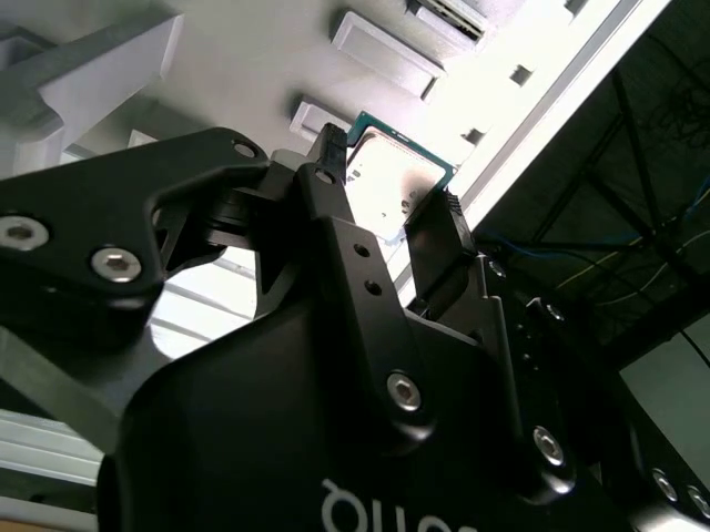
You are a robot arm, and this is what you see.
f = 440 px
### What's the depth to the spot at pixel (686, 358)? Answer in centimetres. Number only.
105

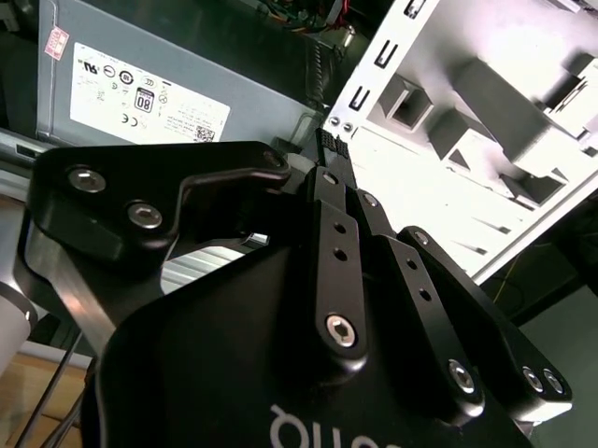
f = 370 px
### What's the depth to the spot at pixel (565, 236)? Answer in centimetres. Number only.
151

